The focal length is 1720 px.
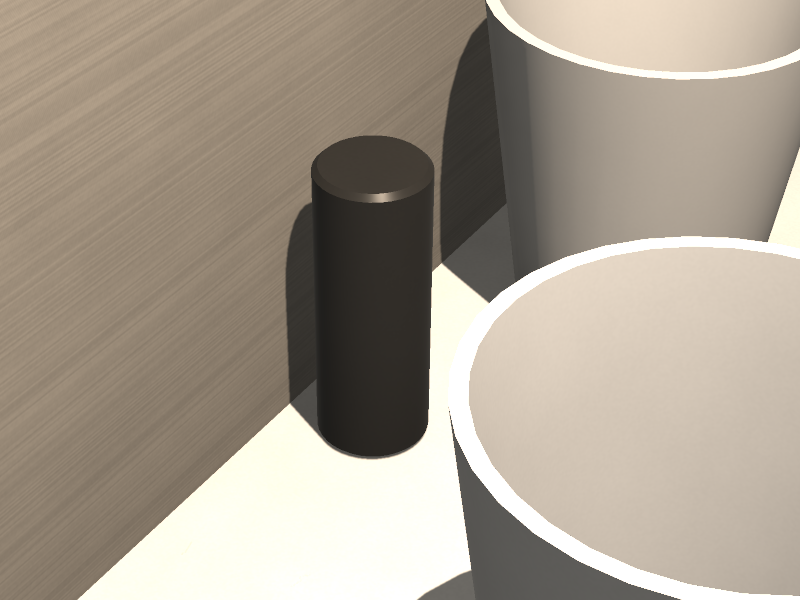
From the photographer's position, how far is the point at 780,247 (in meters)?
0.285

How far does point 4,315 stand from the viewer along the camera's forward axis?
0.982 feet

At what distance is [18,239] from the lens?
296mm

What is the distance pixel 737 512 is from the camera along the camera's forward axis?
1.009 ft

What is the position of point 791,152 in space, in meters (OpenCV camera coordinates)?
(0.087, -0.033, 0.380)

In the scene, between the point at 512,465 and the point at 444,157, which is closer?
the point at 512,465

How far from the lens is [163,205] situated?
0.330 meters

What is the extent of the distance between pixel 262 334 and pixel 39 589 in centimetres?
7.6

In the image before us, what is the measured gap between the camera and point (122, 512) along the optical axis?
354 millimetres

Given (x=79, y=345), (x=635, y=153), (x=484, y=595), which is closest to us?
(x=484, y=595)

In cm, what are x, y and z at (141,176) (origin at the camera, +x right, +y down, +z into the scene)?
(-4.8, -2.3, 32.1)

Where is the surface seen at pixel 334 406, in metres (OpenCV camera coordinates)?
(-0.014, 0.023, 0.380)

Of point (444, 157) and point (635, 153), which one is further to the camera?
point (444, 157)

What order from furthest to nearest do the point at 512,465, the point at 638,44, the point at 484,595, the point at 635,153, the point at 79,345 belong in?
the point at 638,44, the point at 635,153, the point at 79,345, the point at 512,465, the point at 484,595

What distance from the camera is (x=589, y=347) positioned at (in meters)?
0.289

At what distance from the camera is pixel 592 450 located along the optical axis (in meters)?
0.299

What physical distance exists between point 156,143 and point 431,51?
0.335 feet

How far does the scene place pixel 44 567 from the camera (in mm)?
336

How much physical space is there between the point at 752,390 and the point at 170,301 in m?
0.117

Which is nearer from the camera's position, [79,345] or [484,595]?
[484,595]

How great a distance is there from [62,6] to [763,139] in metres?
0.157

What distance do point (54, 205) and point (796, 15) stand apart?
18.5 cm

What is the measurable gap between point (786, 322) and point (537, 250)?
0.116 meters
